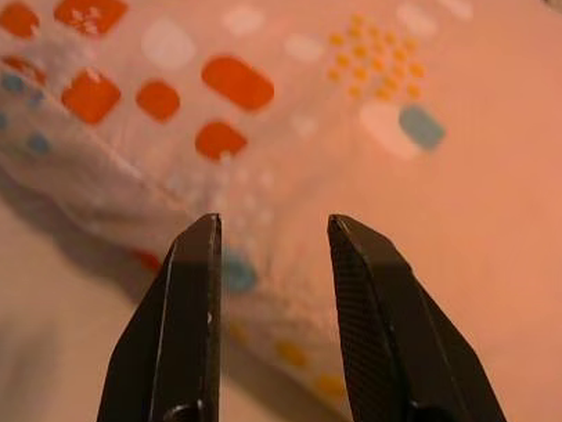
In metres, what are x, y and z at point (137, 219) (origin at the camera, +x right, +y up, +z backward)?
(-0.071, -0.004, -0.273)

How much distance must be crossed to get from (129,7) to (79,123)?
0.226ft

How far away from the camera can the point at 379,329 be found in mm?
83

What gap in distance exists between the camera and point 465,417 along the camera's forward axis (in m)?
0.071

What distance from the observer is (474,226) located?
0.920 ft

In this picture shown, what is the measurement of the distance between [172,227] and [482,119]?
172 mm

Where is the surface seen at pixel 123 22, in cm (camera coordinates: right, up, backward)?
(-8.2, 9.9, -28.0)

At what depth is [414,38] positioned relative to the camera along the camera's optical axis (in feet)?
1.007

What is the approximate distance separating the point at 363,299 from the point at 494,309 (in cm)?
20.1

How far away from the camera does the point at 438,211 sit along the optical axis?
276mm

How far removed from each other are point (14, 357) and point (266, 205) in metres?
0.190

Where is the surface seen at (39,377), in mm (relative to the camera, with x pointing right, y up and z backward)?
(-143, -98, -328)

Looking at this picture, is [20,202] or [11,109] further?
[20,202]

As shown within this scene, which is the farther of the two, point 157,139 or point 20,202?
point 20,202

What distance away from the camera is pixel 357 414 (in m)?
0.093

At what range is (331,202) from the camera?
264mm

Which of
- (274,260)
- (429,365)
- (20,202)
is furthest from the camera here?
(20,202)

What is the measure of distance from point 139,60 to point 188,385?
0.770 ft

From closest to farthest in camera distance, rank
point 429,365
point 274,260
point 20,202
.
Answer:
point 429,365 < point 274,260 < point 20,202

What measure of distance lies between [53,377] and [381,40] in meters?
0.270

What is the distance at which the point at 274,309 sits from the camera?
0.857 feet

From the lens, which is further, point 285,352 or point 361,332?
point 285,352

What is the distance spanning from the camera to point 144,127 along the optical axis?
0.878 ft
